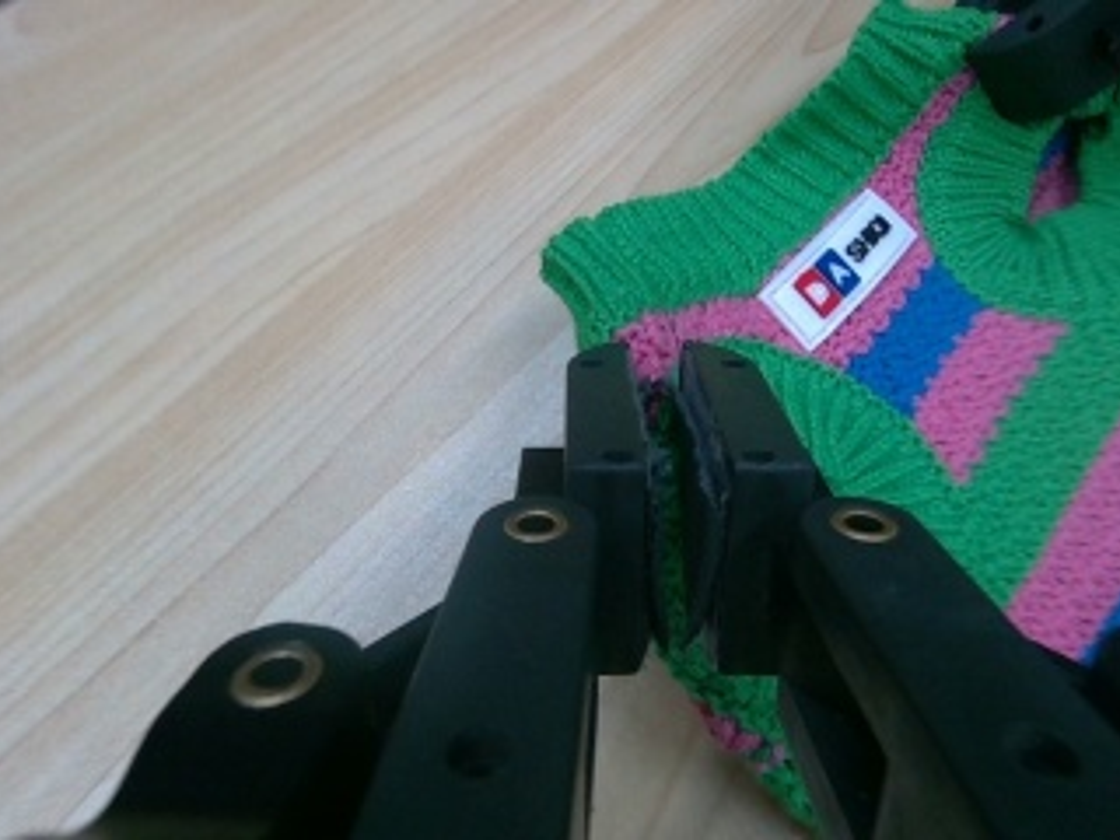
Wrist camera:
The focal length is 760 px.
**Question:** So if the white sewn-on label at 831,274 were to go to where the knitted garment at 1072,386 is, what's that move in the camera's left/right, up/down and forward/back? I need it in metres.
**Answer:** 0.039 metres to the right; 0.021 metres down; 0.011 metres back

**Question:** The white sewn-on label wider than 0.034 metres? (yes/no)
**Answer:** No

